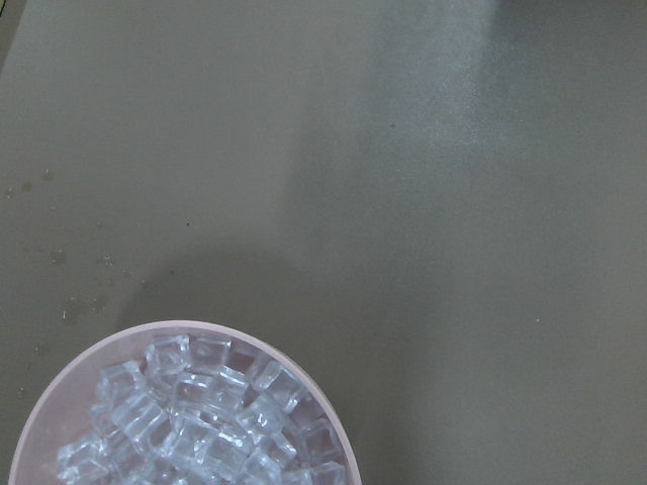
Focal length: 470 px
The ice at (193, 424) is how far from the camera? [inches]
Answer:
11.4
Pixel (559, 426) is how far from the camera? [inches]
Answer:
12.2
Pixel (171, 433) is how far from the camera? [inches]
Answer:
11.4
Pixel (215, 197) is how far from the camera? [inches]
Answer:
14.3
